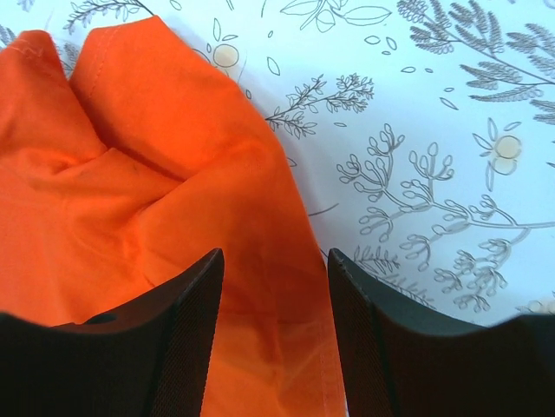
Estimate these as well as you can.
camera to the spot at 539,149 distance pls -> Around 15.1 cm
Checking: how far is the spot at 11,242 from my camera right now? -> Around 19.6 cm
What is the range offset of the spot at 32,102 behind the spot at 39,354? -> Around 10.3 cm
Of the two, the spot at 520,151 and the spot at 176,280, which is closest to the camera? -> The spot at 176,280
How far into the scene is the spot at 137,87, counting from the camera? -> Around 16.4 cm
Tell me how far it is between the spot at 39,354 and the spot at 520,151. -> Around 18.4 cm
